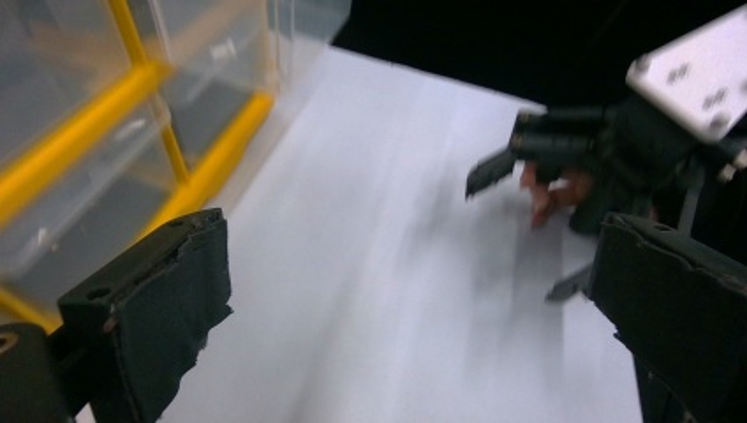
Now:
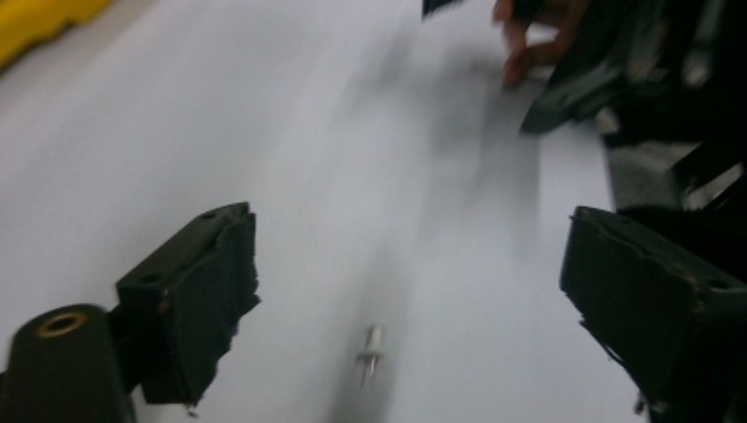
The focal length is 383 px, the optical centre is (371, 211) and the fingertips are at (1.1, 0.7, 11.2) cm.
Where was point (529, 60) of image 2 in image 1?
[552, 202]
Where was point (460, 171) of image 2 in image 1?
[497, 306]
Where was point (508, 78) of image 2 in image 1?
[535, 221]
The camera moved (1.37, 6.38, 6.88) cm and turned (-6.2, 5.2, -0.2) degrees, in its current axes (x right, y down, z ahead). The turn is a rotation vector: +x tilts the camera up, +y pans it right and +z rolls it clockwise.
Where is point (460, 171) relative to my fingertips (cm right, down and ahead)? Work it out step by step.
In image 1: (497, 306)
Lens distortion: small
With the camera's turn undone = (497, 306) rotated by (6.2, -5.2, 0.2) degrees = (457, 262)
Disparity in y = 262 − 171 = 91 px
Pixels from centre = 262 − 211 = 51 px
Depth = (focal length × move down − pixels from centre × move ahead) / disparity = (383 × 6.38 − 51 × 6.88) / 91 = (2443.54 − 350.88) / 91 = 2092.66 / 91 = 23.0 cm
Right of the camera = (x − centre x) × depth / focal length = (460 − 371) × 23.0 / 383 = 5.3 cm
Down from the camera = (y − centre y) × depth / focal length = (171 − 211) × 23.0 / 383 = -2.4 cm
From the fingertips = (right, down, depth) − fingertips = (5.3, -2.4, 23.0) − (1.1, 0.7, 11.2) = (4.2, -3.1, 11.8) cm
Is that point where the fingertips would close? no
